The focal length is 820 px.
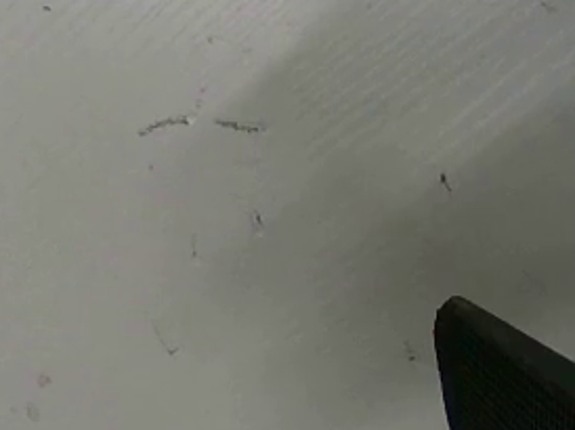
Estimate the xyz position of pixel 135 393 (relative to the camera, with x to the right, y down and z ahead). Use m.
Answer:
(-0.049, 0.057, 0.259)

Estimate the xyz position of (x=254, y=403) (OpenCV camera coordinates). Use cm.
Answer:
(-1.0, 5.7, 24.7)

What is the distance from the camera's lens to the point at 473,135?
0.20 metres

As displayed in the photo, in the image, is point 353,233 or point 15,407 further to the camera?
point 15,407

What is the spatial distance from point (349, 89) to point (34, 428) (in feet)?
0.53

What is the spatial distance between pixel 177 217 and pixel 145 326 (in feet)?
0.13

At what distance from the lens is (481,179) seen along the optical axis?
8.04 inches

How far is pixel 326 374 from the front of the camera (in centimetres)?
23.6

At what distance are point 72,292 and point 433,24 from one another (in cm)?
13.4

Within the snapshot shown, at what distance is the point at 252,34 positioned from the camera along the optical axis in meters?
0.21

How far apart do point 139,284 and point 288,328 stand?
47 millimetres

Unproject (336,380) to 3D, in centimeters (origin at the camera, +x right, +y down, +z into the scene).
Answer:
(1.4, 4.7, 23.6)

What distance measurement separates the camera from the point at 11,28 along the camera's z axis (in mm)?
225

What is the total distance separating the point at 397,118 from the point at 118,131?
77 mm

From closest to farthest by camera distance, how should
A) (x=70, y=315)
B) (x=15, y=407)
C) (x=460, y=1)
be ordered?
(x=460, y=1)
(x=70, y=315)
(x=15, y=407)

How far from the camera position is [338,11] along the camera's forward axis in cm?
19.9

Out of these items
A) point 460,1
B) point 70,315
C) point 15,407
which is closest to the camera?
point 460,1

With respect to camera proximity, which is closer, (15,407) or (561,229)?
(561,229)

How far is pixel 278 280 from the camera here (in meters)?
0.23

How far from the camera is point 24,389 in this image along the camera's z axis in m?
0.27

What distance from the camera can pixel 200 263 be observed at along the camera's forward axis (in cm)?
23.5

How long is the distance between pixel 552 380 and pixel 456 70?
4.26 inches

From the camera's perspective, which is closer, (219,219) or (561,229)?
(561,229)
